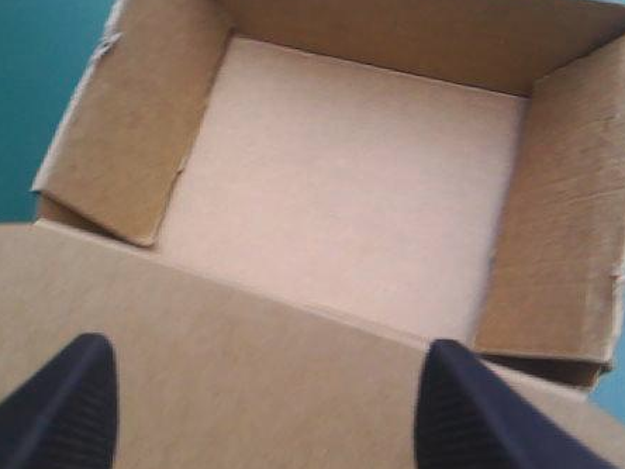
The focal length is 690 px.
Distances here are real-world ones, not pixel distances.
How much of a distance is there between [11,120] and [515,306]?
1.186ft

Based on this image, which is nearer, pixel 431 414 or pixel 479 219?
pixel 431 414

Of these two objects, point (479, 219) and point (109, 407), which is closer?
point (109, 407)

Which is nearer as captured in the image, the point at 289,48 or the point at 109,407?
the point at 109,407

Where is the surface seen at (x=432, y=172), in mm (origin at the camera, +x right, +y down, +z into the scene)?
(76, -40, 450)

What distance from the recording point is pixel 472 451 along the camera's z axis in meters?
0.099

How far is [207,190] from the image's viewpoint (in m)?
0.460

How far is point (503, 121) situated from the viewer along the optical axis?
456mm

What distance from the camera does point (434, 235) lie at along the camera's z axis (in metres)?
0.438

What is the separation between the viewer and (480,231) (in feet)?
1.432

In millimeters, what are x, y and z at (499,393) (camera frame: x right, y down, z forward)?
(26, 22, 102)

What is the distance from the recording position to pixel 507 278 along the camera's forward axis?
407mm

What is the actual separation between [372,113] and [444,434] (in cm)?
37.4

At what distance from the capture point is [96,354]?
0.351ft

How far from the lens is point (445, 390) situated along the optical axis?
0.108 metres

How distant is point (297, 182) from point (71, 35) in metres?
0.211

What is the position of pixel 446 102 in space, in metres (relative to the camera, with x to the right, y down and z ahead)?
(0.088, -0.087, 0.463)

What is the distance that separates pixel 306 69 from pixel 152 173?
0.430 ft

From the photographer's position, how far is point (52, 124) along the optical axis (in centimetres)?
48.3

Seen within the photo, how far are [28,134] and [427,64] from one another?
0.281 meters

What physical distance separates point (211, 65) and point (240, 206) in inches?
4.05
